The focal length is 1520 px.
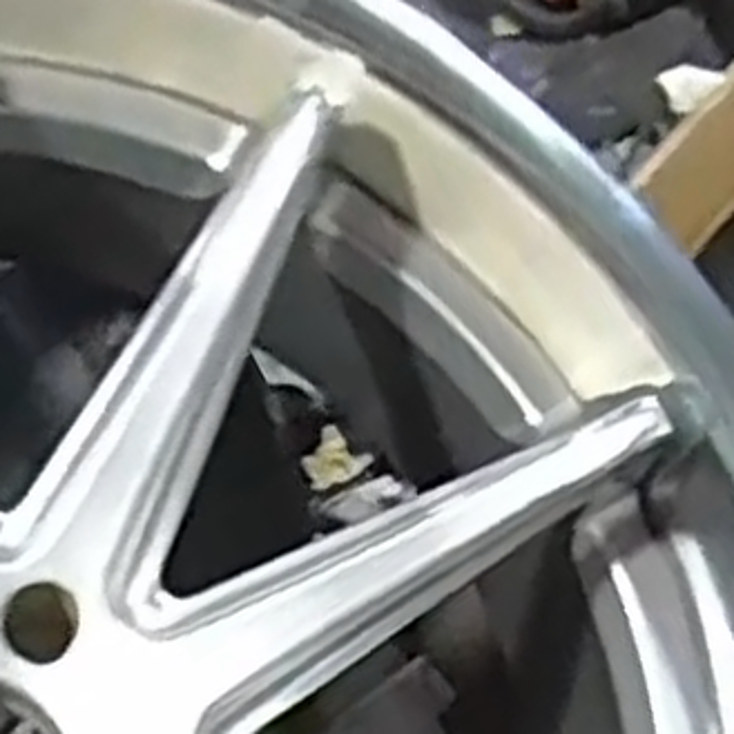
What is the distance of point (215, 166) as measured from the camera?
1.710 feet

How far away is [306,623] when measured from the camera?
45.4cm

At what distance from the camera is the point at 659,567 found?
51.0 centimetres

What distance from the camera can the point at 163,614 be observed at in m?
0.453

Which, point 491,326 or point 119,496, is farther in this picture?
point 491,326

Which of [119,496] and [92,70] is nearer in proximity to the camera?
[119,496]

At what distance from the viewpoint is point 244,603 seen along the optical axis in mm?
451

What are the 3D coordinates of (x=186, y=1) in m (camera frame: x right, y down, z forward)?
(-0.057, -0.115, 0.484)

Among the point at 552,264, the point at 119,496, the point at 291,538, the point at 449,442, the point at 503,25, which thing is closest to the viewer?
the point at 119,496

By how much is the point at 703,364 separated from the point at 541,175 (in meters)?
0.081

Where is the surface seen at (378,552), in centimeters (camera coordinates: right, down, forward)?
(0.3, 5.6, 46.1)

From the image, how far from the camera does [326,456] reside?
2.551 ft

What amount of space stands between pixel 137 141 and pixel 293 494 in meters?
0.223

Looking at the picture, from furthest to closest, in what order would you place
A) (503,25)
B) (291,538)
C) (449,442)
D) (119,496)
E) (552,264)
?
(503,25), (291,538), (449,442), (552,264), (119,496)

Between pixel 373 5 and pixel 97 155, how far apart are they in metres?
0.106

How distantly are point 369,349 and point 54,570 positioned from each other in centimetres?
17.4

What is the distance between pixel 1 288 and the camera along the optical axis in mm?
692

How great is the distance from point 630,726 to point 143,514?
0.181 m

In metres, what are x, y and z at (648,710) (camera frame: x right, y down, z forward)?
(0.094, 0.115, 0.502)

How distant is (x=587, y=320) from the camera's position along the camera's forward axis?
0.502 metres

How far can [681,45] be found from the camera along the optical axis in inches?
40.92

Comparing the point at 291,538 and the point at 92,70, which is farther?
the point at 291,538

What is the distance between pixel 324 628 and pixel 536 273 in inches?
5.48
